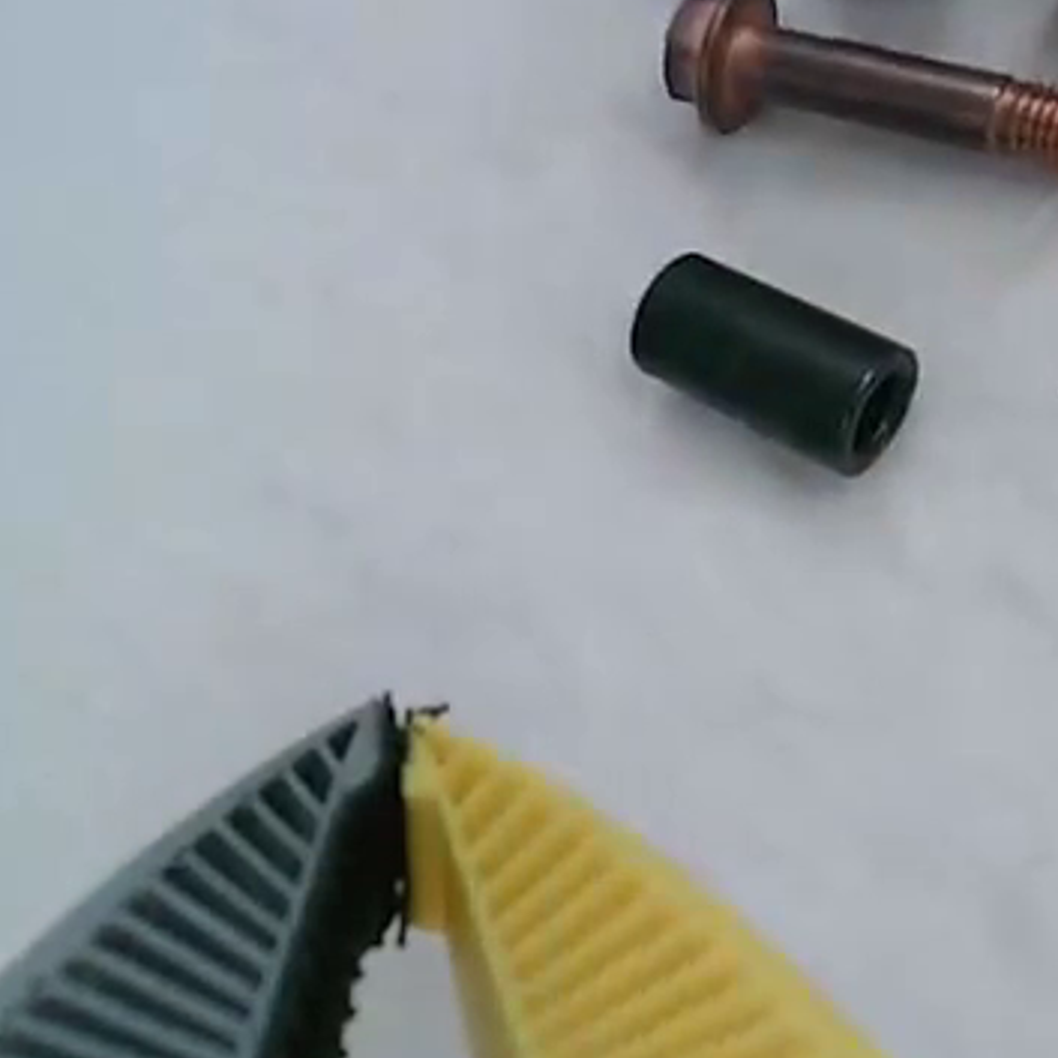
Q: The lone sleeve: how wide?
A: 18 mm
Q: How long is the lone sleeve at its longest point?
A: 40 mm
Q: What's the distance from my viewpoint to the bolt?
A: 178 mm
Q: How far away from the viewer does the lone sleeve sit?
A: 177 mm
